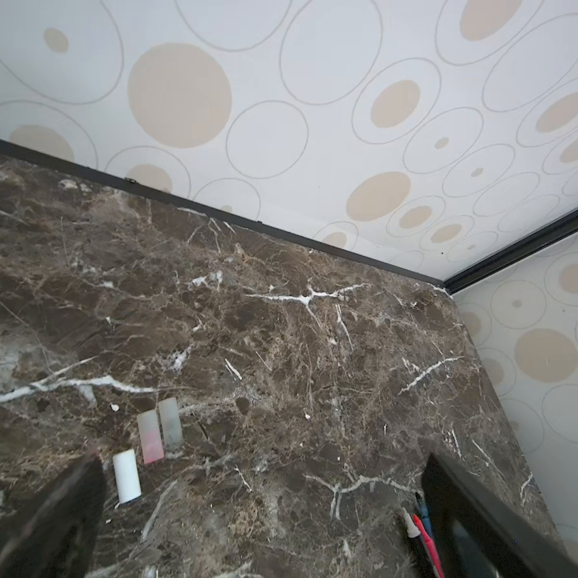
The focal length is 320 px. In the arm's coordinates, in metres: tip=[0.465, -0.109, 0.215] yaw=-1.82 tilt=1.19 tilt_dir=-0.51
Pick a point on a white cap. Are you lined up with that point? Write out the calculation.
White cap: pixel (127, 475)
Where the gripper would land if it went straight down: (108, 515)
Error right in the image ≈ 0.004 m
Error up in the image ≈ 0.023 m
Image right, in the arm's axes = (cos(yaw), sin(yaw)) = (cos(-1.82), sin(-1.82)) = (-0.247, -0.969)
Image up, in the arm's axes = (-sin(yaw), cos(yaw)) = (0.969, -0.247)
Move = error right × image right + error up × image up = 0.004 × (-0.247, -0.969) + 0.023 × (0.969, -0.247) = (0.021, -0.010) m
Target = tip + move = (0.465, -0.109) + (0.021, -0.010) = (0.486, -0.119) m
Distance to move = √(0.021² + (-0.010)²) = 0.023 m
Lined up (within 0.02 m)? 0.023 ≥ 0.02, so no
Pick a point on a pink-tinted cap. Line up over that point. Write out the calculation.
Pink-tinted cap: pixel (151, 439)
Where the gripper would land if it went straight down: (108, 515)
Error right in the image ≈ 0.016 m
Error up in the image ≈ 0.047 m
Image right, in the arm's axes = (cos(yaw), sin(yaw)) = (cos(-1.82), sin(-1.82)) = (-0.247, -0.969)
Image up, in the arm's axes = (-sin(yaw), cos(yaw)) = (0.969, -0.247)
Move = error right × image right + error up × image up = 0.016 × (-0.247, -0.969) + 0.047 × (0.969, -0.247) = (0.042, -0.027) m
Target = tip + move = (0.465, -0.109) + (0.042, -0.027) = (0.507, -0.136) m
Distance to move = √(0.042² + (-0.027)²) = 0.050 m
Lined up before the move (within 0.02 m)? 0.050 ≥ 0.02, so no
